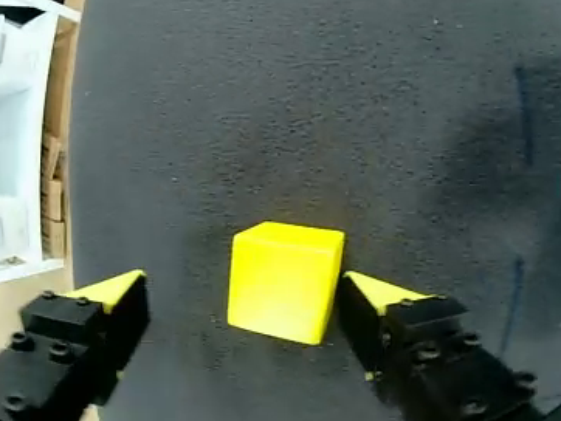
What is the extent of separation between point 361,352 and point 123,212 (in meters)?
0.119

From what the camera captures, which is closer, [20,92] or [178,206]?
[178,206]

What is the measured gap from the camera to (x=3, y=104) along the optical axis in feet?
3.133

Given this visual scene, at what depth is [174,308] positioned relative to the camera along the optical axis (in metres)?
0.140

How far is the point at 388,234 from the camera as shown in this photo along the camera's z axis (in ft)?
0.365

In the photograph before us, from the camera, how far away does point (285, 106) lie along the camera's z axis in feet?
0.380

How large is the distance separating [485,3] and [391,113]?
0.062 metres

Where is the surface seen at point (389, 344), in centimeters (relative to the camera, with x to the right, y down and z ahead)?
(2.8, 3.5, 7.6)

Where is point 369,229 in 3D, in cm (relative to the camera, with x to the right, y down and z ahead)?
(3.1, 0.7, 11.3)

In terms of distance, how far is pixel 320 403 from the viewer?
0.126 m

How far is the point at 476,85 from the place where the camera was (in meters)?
0.095

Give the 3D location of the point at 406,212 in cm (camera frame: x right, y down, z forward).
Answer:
(4.4, 0.2, 10.9)

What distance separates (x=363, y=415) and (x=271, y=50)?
15.8 cm

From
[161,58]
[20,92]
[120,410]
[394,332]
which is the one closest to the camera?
[394,332]

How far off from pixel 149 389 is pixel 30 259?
1240mm

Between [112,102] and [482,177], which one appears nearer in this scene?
[482,177]

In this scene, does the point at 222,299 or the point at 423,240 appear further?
the point at 222,299

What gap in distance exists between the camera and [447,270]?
0.106 meters

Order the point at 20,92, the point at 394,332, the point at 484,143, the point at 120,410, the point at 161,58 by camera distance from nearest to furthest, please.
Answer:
the point at 394,332
the point at 484,143
the point at 161,58
the point at 120,410
the point at 20,92

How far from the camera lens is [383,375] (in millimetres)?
77

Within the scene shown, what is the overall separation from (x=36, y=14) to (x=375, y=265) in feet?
5.180

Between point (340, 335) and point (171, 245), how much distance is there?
8.0 cm

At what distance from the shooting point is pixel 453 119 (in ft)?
0.328
